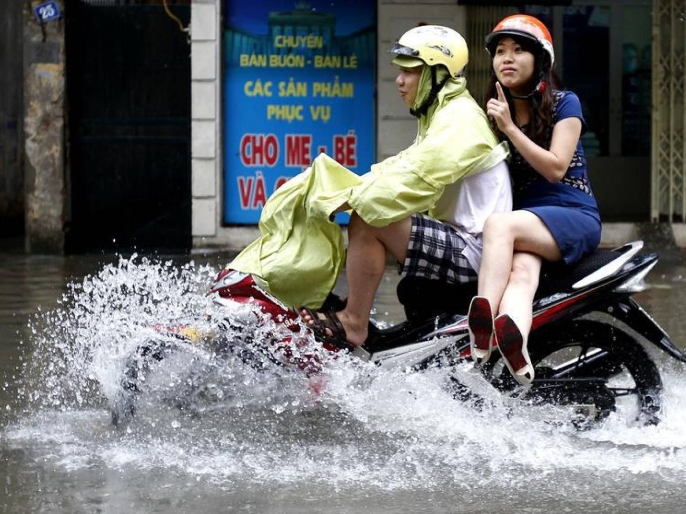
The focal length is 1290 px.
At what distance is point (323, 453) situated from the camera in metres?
4.91

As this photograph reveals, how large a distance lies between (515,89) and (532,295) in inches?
32.6

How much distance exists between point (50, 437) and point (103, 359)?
1.25 feet

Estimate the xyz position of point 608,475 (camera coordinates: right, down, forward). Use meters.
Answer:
(0.95, 0.78, 4.62)

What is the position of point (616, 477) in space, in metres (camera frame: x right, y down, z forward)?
(0.98, 0.79, 4.61)

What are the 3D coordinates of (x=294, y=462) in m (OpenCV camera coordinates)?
(-0.18, 0.76, 4.79)

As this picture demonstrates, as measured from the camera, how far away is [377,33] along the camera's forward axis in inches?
452

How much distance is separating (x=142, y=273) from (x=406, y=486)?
158 centimetres

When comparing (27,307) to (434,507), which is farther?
(27,307)

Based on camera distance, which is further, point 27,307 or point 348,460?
point 27,307

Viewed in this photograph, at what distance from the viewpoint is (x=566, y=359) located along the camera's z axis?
5920 mm

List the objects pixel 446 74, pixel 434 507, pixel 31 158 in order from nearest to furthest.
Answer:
pixel 434 507
pixel 446 74
pixel 31 158

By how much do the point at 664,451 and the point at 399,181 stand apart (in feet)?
4.71

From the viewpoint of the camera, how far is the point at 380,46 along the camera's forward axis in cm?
1148

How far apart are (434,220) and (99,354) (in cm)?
146

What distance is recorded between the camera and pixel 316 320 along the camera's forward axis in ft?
16.5

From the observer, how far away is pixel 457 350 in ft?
16.4

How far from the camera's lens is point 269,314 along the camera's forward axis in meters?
4.99

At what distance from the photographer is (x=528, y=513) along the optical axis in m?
4.22

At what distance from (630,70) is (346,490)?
10178 millimetres

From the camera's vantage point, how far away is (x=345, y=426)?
534 centimetres

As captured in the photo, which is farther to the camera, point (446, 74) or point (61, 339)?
point (61, 339)

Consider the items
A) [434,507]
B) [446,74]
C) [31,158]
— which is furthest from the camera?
[31,158]
